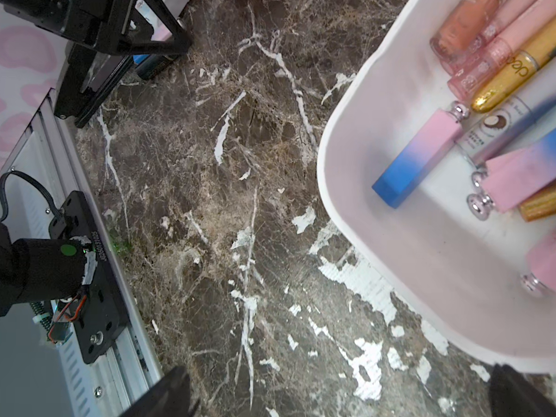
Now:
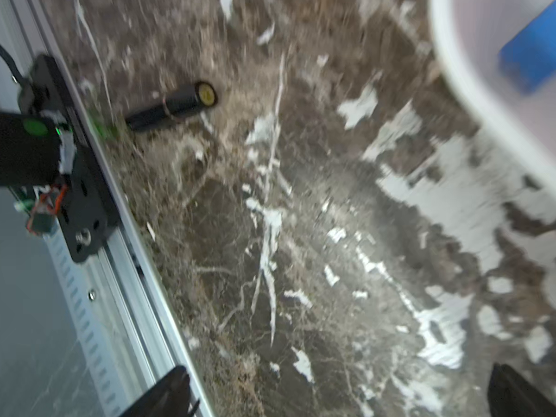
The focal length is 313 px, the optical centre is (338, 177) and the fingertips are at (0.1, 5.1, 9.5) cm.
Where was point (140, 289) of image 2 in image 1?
[142, 379]
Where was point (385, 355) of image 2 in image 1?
[332, 399]
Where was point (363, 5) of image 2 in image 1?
[304, 156]
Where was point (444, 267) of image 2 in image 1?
[364, 323]
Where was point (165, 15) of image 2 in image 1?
[175, 162]
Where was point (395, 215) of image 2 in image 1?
[331, 290]
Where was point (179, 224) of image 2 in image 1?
[179, 317]
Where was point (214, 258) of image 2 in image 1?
[206, 342]
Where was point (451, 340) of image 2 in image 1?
[373, 378]
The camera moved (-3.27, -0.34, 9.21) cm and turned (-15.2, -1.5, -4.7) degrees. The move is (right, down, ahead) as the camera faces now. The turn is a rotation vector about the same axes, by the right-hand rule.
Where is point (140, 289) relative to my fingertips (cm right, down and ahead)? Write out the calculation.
Match in image 1: (142, 379)
Lens distortion: small, but non-square pixels can throw off triangulation
Estimated depth ≈ 26.1 cm
Right of the camera ≈ -16.6 cm
Down from the camera ≈ 8.7 cm
Offset = (right, down, depth) - fingertips = (-16.6, 8.7, 26.1) - (0.1, 5.1, 9.5) = (-16.7, 3.6, 16.6) cm
Between the fingers? no
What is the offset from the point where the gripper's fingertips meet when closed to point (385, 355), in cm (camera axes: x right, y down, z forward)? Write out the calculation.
Match in image 1: (332, 399)
Lens distortion: small, but non-square pixels can throw off triangulation
Estimated depth ≈ 16.7 cm
Right of the camera ≈ 2.5 cm
Down from the camera ≈ 8.9 cm
Offset = (right, down, depth) - fingertips = (2.5, 8.9, 16.7) - (0.1, 5.1, 9.5) = (2.4, 3.8, 7.2) cm
Between the fingers? no
